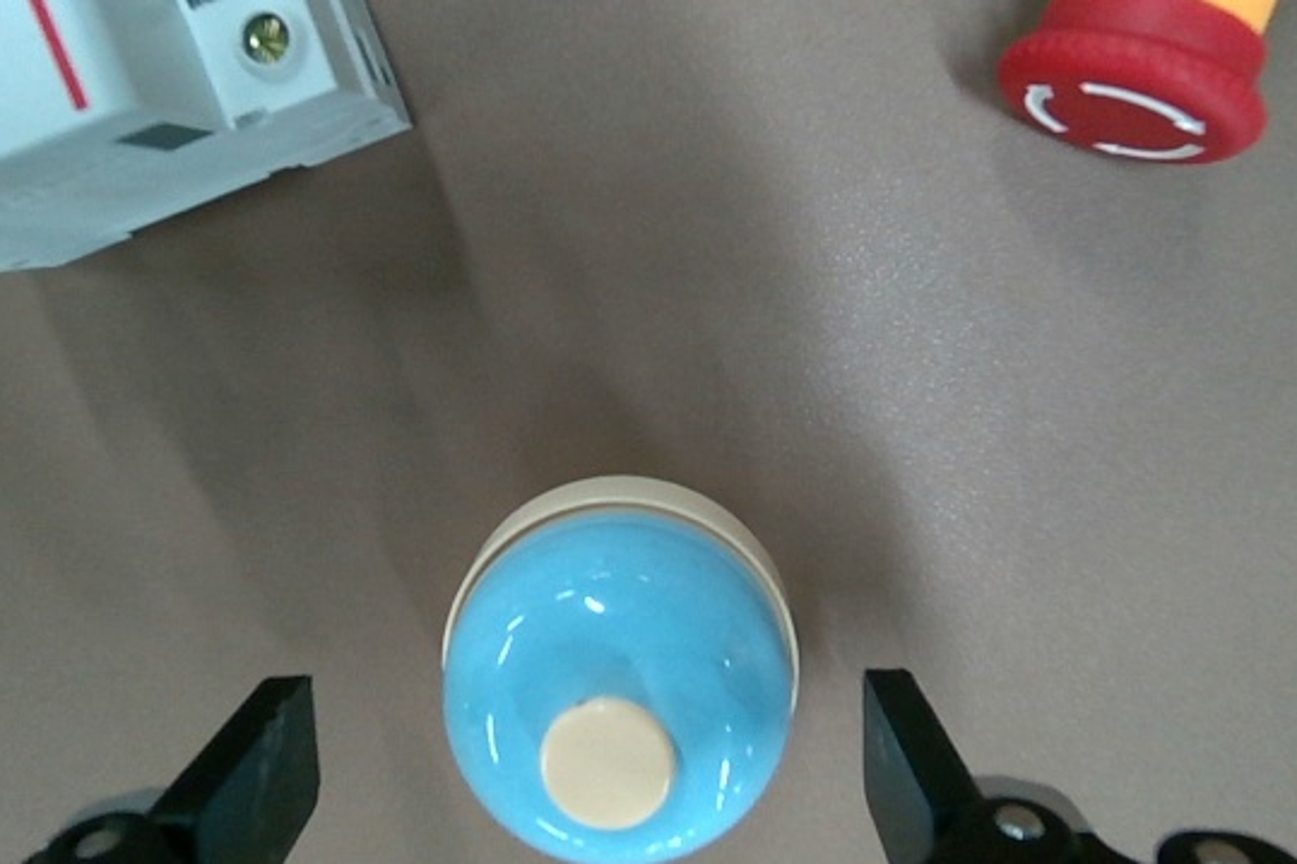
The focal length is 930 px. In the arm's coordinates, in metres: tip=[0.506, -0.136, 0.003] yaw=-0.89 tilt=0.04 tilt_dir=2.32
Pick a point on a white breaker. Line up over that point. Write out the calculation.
White breaker: pixel (90, 39)
Where the gripper would land: (589, 689)
Gap right in the picture ≈ -0.049 m
Gap up in the picture ≈ 0.101 m
Picture right, in the arm's axes = (cos(yaw), sin(yaw)) = (cos(-0.89), sin(-0.89)) = (0.629, -0.777)
Picture up, in the arm's axes = (-sin(yaw), cos(yaw)) = (0.777, 0.629)
Move = gap right · picture right + gap up · picture up = -0.049 · (0.629, -0.777) + 0.101 · (0.777, 0.629) = (0.048, 0.102) m
Target = tip + move = (0.506, -0.136) + (0.048, 0.102) = (0.554, -0.034) m
Distance to move = √(0.048² + 0.102²) = 0.113 m
Lined up to begin with (within 0.02 m)? 0.113 ≥ 0.02, so no
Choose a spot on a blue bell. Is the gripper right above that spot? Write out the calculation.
Blue bell: pixel (617, 672)
Where the gripper would land: (589, 689)
Gap right in the picture ≈ 0.006 m
Gap up in the picture ≈ 0.016 m
Picture right, in the arm's axes = (cos(yaw), sin(yaw)) = (cos(-0.89), sin(-0.89)) = (0.629, -0.777)
Picture up, in the arm's axes = (-sin(yaw), cos(yaw)) = (0.777, 0.629)
Move = gap right · picture right + gap up · picture up = 0.006 · (0.629, -0.777) + 0.016 · (0.777, 0.629) = (0.016, 0.005) m
Target = tip + move = (0.506, -0.136) + (0.016, 0.005) = (0.522, -0.131) m
Distance to move = √(0.016² + 0.005²) = 0.017 m
Lined up (within 0.02 m)? 0.017 < 0.02, so yes
